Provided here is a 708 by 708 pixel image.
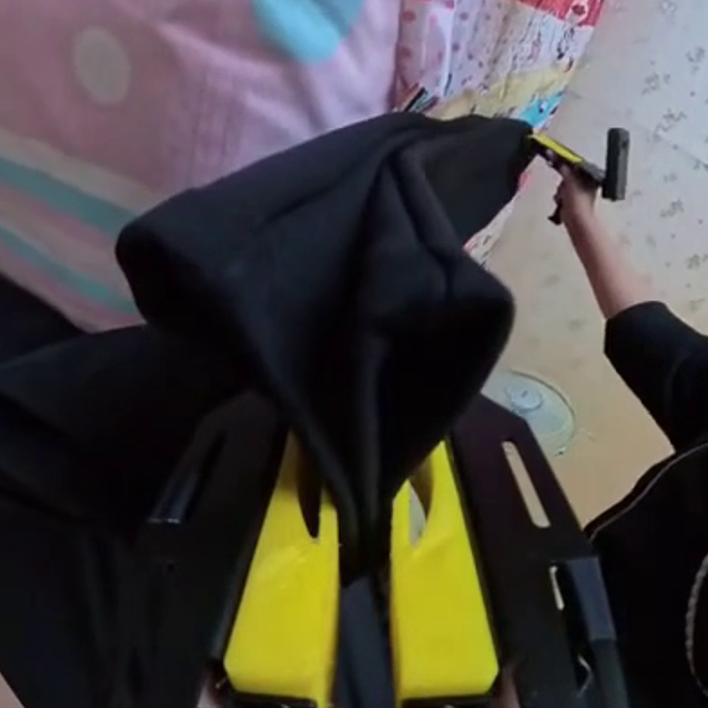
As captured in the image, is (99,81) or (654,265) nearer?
(99,81)

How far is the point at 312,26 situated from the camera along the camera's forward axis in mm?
284

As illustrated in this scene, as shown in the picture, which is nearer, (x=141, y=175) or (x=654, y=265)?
(x=141, y=175)

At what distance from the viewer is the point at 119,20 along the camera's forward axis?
27.0 cm

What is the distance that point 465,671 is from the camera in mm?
61

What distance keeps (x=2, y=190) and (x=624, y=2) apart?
1.809 meters

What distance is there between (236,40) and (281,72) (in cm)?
3.7

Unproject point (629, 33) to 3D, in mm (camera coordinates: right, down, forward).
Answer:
(903, -1079, 1352)

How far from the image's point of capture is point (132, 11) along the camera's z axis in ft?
0.864

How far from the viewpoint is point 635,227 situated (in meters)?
1.717

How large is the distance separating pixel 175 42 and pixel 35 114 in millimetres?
172

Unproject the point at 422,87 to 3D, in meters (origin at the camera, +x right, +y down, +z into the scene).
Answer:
(0.054, -0.217, 0.381)

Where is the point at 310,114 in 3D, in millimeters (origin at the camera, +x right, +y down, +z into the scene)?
(-31, -166, 332)

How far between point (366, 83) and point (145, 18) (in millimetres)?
162

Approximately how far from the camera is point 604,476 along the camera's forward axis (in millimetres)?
2415

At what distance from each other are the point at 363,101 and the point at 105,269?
269mm

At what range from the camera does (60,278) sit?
0.476 m

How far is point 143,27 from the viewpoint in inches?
10.61

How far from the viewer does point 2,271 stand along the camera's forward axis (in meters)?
0.529

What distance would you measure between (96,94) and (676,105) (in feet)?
5.925
